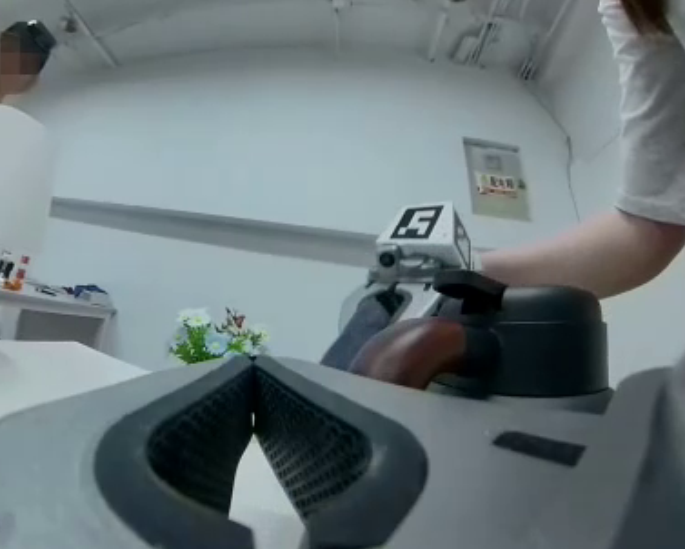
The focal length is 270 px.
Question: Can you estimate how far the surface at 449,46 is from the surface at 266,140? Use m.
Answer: Close to 1.78m.

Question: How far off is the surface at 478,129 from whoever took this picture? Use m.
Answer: I'd estimate 1.87m.

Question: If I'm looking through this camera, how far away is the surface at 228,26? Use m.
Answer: Roughly 1.58m.

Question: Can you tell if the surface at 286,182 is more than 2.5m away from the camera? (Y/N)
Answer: N

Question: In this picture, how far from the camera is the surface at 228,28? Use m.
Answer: It's about 1.59m away.

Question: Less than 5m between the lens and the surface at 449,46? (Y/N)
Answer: Y

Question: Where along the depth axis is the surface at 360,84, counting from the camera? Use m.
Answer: The camera is 1.82m from the surface at 360,84.

